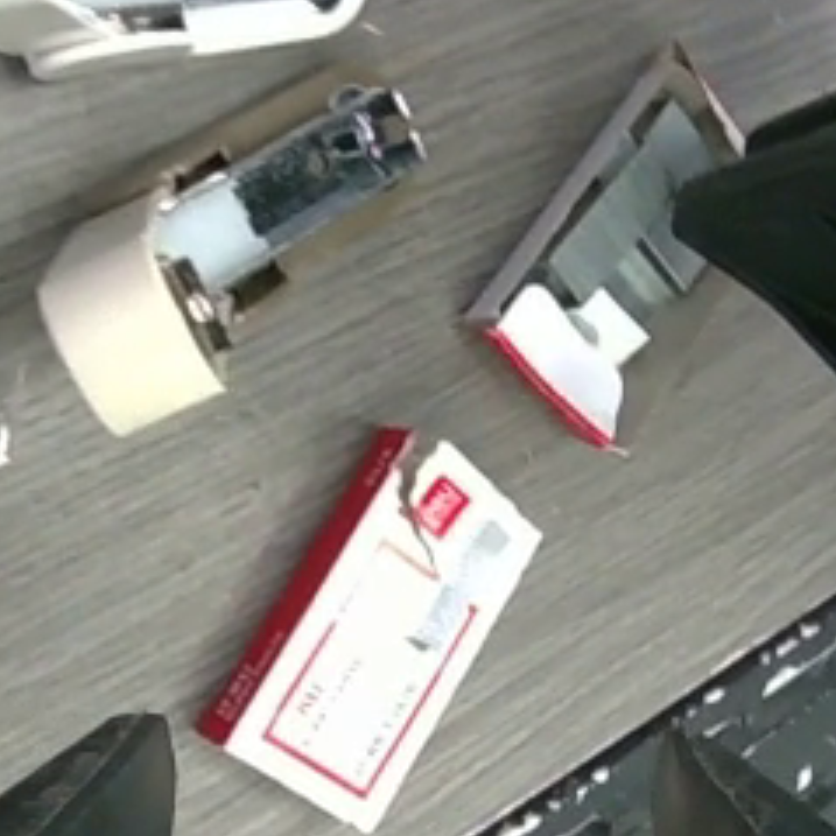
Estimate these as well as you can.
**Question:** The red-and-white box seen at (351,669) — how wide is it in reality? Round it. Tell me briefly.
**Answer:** The breadth of the red-and-white box seen at (351,669) is about 0.04 m.

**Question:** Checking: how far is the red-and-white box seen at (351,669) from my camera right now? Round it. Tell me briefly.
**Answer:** The distance between the lens and the red-and-white box seen at (351,669) is 0.25 m.

